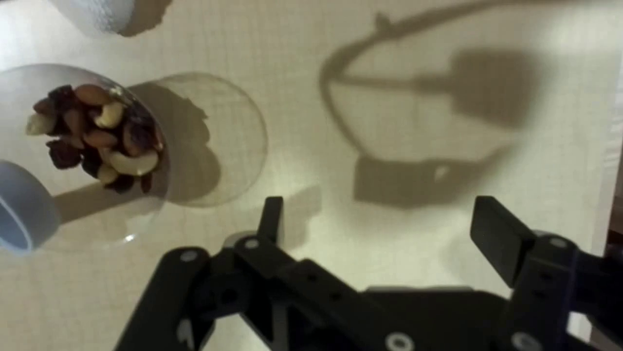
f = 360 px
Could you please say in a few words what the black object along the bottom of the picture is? A robot gripper
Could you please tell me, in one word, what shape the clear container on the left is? Round
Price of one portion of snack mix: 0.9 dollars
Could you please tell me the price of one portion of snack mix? 0.9 dollars
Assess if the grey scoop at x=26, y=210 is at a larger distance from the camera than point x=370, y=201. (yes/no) no
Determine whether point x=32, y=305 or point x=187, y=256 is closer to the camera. point x=187, y=256
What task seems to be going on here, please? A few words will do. Scooping nuts and dried fruit
